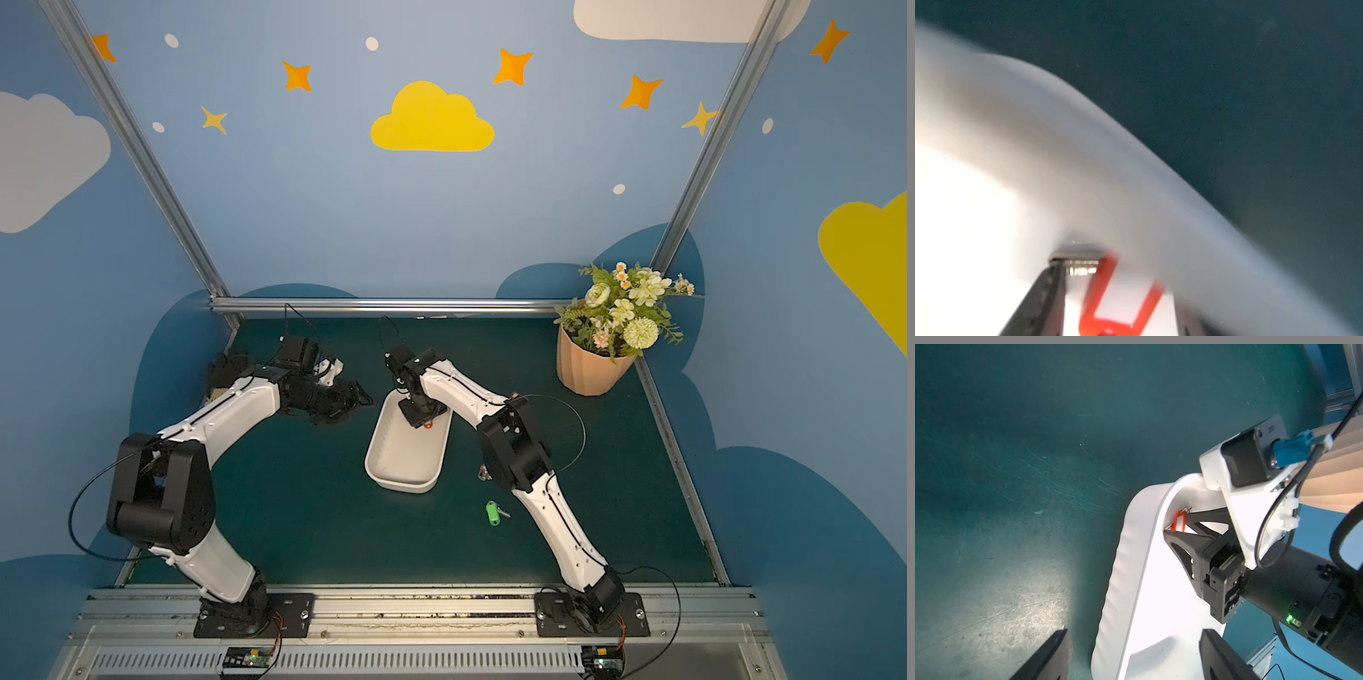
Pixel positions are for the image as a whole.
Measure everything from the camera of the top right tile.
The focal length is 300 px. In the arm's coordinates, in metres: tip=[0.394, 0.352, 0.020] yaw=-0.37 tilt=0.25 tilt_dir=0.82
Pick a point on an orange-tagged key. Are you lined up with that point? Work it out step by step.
Orange-tagged key: at (1118, 312)
Where the gripper would land: (1113, 296)
Offset right in the image: about 0.001 m
Offset up in the image: about -0.004 m
Image right, in the arm's axes = (cos(yaw), sin(yaw)) = (cos(-0.37), sin(-0.37)) = (0.932, -0.362)
Image up, in the arm's axes = (-sin(yaw), cos(yaw)) = (0.362, 0.932)
Move = offset right * image right + offset up * image up = 0.001 * (0.932, -0.362) + (-0.004) * (0.362, 0.932) = (-0.001, -0.004) m
Target = tip + move = (0.394, 0.352) + (-0.001, -0.004) = (0.393, 0.348) m
Length of the move = sqrt((-0.001)^2 + (-0.004)^2) = 0.004 m
Lined up (within 0.02 m)? 0.004 < 0.02, so yes
